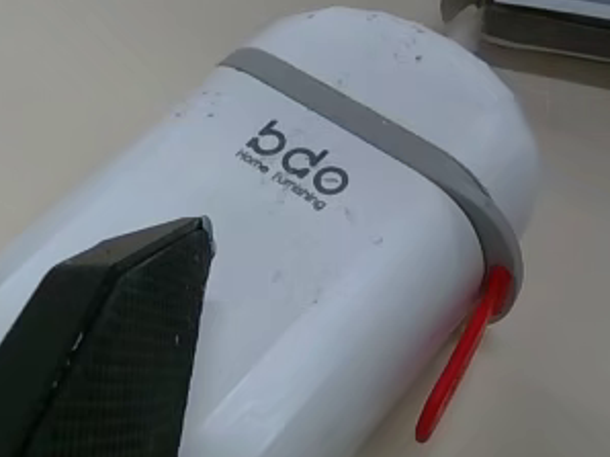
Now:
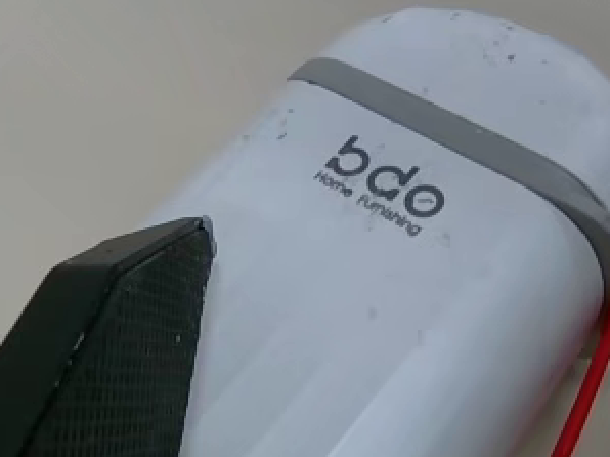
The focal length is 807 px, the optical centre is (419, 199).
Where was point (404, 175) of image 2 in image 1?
[315, 157]
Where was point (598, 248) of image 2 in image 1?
[480, 230]
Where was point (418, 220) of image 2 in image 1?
[324, 196]
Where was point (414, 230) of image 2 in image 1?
[320, 205]
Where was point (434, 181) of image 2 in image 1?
[341, 163]
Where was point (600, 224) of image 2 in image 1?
[482, 209]
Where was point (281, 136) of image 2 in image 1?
[208, 116]
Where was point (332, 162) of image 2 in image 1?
[252, 142]
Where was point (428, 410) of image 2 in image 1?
[320, 359]
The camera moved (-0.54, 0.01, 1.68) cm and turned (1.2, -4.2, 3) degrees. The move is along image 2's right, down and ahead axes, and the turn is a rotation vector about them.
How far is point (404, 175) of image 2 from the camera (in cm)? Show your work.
In image 1: (315, 157)
Lens distortion: small
Without the rotation = (315, 157) rotated by (-1.2, 4.2, -3) degrees = (373, 178)
Disparity in x = 373 - 404 = -31 px
Pixels from centre = 373 - 419 = -46 px
Depth = (focal length * move right - pixels from centre * move ahead) / disparity = (807 * (-0.54) - (-46) * 1.68) / (-31) = (-435.78 - (-77.28)) / (-31) = -358.5 / (-31) = 11.6 cm
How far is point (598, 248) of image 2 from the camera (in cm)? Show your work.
In image 1: (480, 230)
Lens distortion: small
Without the rotation = (480, 230) rotated by (-1.2, 4.2, -3) degrees = (542, 242)
Disparity in x = 542 - 598 = -56 px
Pixels from centre = 542 - 419 = 123 px
Depth = (focal length * move right - pixels from centre * move ahead) / disparity = (807 * (-0.54) - 123 * 1.68) / (-56) = (-435.78 - 206.64) / (-56) = -642.42 / (-56) = 11.5 cm
